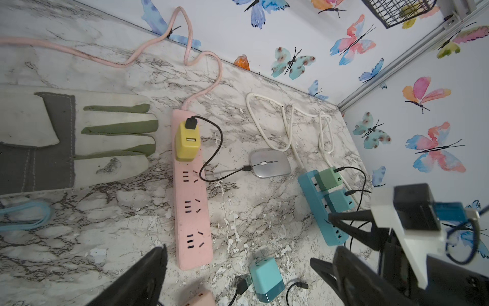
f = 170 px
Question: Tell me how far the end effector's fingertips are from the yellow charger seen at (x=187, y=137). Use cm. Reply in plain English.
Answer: Straight-line range from the fingertips to the yellow charger seen at (x=187, y=137): 17 cm.

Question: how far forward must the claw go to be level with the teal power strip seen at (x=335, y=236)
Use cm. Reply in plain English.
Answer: The along-axis distance from the fingertips to the teal power strip seen at (x=335, y=236) works out to 19 cm.

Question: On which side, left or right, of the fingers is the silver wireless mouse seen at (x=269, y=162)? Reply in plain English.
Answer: With the gripper as reference, the silver wireless mouse seen at (x=269, y=162) sits to the right.

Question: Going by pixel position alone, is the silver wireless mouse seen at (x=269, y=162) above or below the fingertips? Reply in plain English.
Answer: In the picture, the silver wireless mouse seen at (x=269, y=162) is above the fingertips.

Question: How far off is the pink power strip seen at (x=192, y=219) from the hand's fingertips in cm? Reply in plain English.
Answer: The straight-line distance between the gripper tips and the pink power strip seen at (x=192, y=219) is 16 cm.

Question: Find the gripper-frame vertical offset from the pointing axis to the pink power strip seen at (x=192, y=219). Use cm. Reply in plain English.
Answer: In the gripper's own frame, the vertical correction needed to align with the pink power strip seen at (x=192, y=219) is 9 cm down.

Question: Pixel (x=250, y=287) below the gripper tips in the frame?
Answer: Yes.

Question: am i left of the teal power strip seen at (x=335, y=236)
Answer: yes

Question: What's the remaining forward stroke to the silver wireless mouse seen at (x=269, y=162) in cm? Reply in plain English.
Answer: Depth-wise, along the approach, the silver wireless mouse seen at (x=269, y=162) lies in front of the fingers by 26 cm.

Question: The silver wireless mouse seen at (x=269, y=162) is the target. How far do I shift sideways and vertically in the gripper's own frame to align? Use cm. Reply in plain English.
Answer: The alignment correction needed for the silver wireless mouse seen at (x=269, y=162) in the gripper's own frame is 5 cm right and 9 cm down.

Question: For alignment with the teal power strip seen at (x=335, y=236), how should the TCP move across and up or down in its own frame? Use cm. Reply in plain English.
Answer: The alignment correction needed for the teal power strip seen at (x=335, y=236) in the gripper frame is 19 cm right and 22 cm down.

